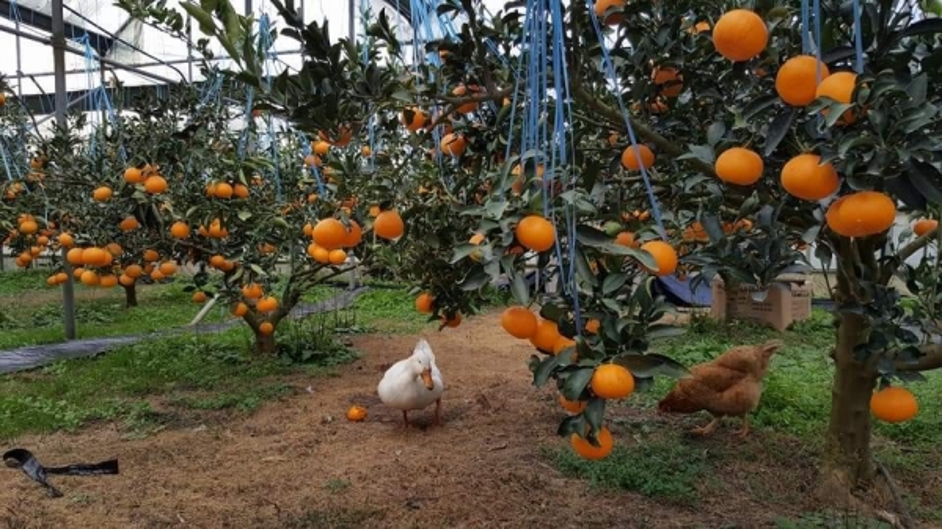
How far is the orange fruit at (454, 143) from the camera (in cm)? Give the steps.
Endpoints: (439, 145), (466, 145)
Physical size ~ 8.0 cm
Size in the image = 466 - 439 = 27 px
Focal length ~ 730 px
Distance = focal length * physical size / size in the image = 730 * 8.0 / 27 = 216.3 cm
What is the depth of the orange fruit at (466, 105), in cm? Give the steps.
Endpoints: (462, 83), (462, 113)
Physical size ~ 8.3 cm
Size in the image = 113 - 83 = 30 px
Distance = focal length * physical size / size in the image = 730 * 8.3 / 30 = 202.0 cm
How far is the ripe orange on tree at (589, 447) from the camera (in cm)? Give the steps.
Endpoints: (570, 443), (614, 443)
Physical size ~ 7.8 cm
Size in the image = 614 - 570 = 44 px
Distance = focal length * physical size / size in the image = 730 * 7.8 / 44 = 129.4 cm
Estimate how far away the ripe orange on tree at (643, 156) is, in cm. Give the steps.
Endpoints: (621, 157), (655, 157)
Physical size ~ 8.2 cm
Size in the image = 655 - 621 = 34 px
Distance = focal length * physical size / size in the image = 730 * 8.2 / 34 = 176.1 cm
